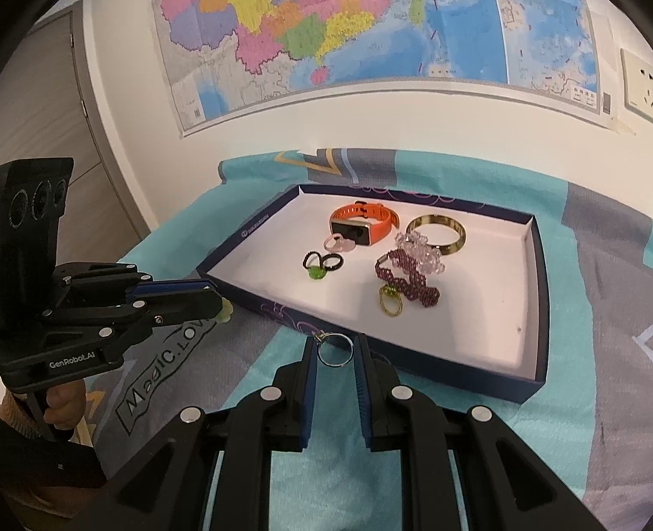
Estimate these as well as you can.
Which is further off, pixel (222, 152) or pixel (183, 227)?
pixel (222, 152)
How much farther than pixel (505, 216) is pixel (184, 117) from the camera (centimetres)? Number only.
34.5
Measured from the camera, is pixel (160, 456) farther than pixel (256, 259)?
no
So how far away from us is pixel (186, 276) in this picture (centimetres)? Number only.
29.2
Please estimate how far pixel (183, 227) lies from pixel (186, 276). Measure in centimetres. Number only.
16.5
